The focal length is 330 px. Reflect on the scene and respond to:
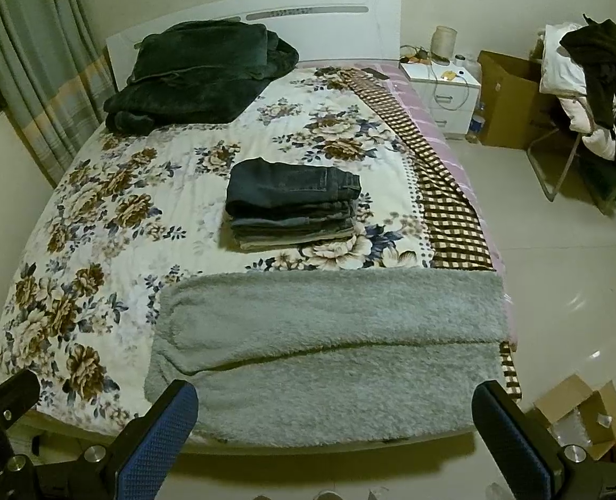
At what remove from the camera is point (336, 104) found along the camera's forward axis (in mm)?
1406

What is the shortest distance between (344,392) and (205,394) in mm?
330

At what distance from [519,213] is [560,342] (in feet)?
2.63

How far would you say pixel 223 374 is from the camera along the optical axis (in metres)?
0.74

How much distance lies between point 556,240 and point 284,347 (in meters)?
1.72

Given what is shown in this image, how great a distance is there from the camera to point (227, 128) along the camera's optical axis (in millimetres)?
1318

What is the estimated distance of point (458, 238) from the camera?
2.957ft

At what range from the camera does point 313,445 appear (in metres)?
0.65

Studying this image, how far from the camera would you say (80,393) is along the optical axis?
2.352ft

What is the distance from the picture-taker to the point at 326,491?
93.5 cm

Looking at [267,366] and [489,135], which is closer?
[267,366]

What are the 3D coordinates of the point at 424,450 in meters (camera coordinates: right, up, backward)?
(0.418, -0.722, -1.000)

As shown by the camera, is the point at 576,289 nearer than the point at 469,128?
Yes

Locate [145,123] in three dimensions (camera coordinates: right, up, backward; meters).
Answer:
(-0.754, 0.604, -1.346)

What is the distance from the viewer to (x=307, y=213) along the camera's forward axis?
851 mm

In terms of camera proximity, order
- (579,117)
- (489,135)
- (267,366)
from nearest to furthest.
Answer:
(267,366), (579,117), (489,135)

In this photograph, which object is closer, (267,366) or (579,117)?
(267,366)

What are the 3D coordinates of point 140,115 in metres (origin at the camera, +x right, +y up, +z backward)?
(-0.797, 0.660, -1.355)

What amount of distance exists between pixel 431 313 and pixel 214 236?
65.0cm

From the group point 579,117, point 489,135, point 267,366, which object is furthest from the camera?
point 489,135

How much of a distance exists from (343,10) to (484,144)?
1.28 meters

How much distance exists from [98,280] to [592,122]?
2273 millimetres

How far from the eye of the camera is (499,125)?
1.82 meters
